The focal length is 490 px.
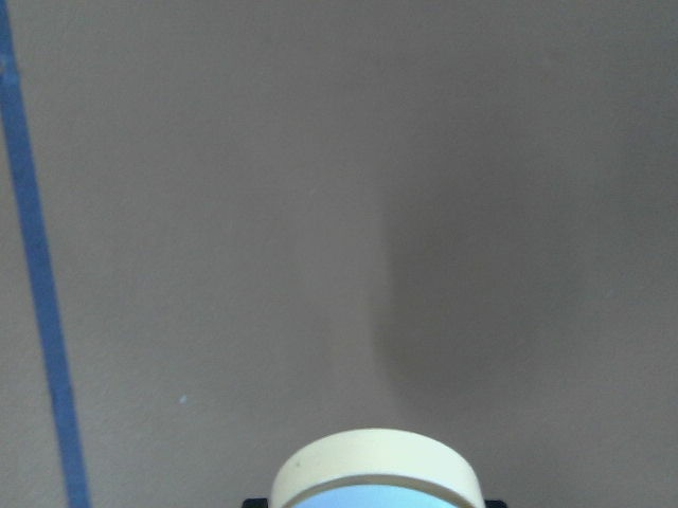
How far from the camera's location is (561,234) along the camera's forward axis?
0.644 ft

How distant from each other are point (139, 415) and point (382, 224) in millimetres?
132

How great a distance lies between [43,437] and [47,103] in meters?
0.14

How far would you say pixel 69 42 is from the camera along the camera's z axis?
0.622 ft

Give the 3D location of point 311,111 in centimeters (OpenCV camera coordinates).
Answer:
(-1.1, -5.6, 19.1)

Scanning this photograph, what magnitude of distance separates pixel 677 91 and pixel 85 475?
29.1cm

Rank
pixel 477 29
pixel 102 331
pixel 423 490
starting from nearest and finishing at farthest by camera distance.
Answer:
pixel 423 490, pixel 477 29, pixel 102 331

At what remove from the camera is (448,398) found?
0.680 ft

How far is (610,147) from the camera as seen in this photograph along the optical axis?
191 millimetres

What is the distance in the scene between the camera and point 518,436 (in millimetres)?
209

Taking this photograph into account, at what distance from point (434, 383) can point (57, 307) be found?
0.16 metres

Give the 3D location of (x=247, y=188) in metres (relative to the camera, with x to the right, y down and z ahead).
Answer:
(-0.037, -0.027, 0.196)

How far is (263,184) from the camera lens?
0.20 meters

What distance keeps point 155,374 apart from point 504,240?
6.11 inches

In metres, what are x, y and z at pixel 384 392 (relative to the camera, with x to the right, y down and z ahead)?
(0.019, 0.057, 0.208)

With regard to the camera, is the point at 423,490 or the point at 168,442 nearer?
the point at 423,490

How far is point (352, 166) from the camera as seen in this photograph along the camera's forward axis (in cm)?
19.4

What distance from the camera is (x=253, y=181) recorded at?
196 mm

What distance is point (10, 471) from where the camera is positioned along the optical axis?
0.711 ft

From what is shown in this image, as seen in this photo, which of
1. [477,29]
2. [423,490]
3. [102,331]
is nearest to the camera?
[423,490]

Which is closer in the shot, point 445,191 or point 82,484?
point 445,191

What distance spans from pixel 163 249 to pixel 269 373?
0.07m
